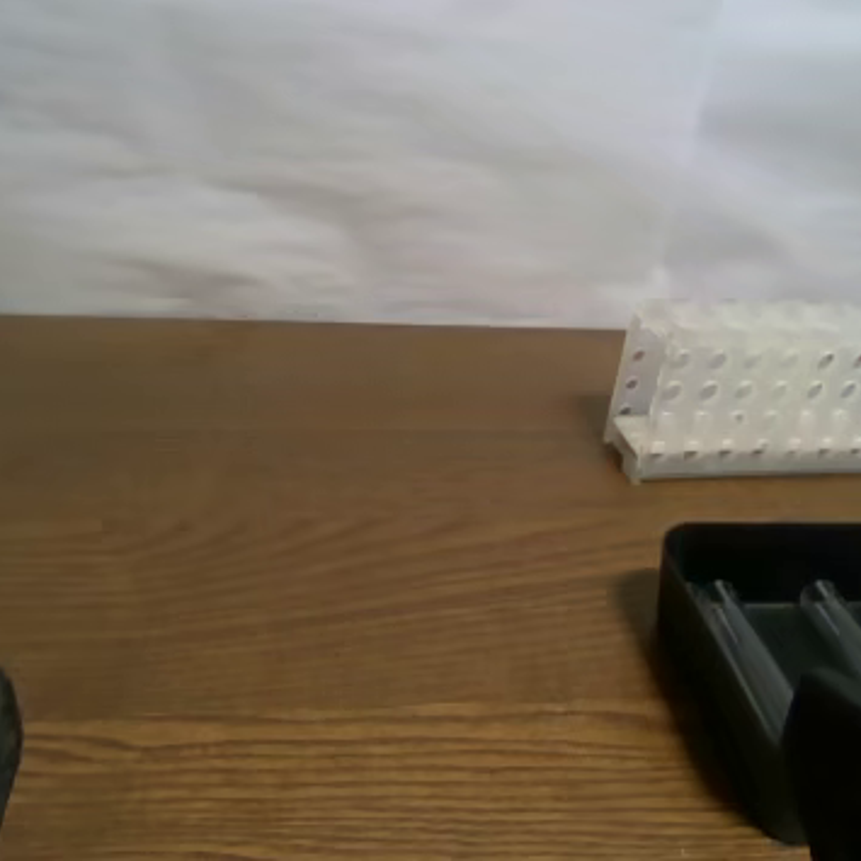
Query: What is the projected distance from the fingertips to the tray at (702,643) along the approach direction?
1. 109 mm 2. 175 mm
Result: 2
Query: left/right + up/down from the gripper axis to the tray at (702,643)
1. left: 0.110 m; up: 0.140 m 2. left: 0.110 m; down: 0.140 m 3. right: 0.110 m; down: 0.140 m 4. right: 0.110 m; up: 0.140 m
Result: 3
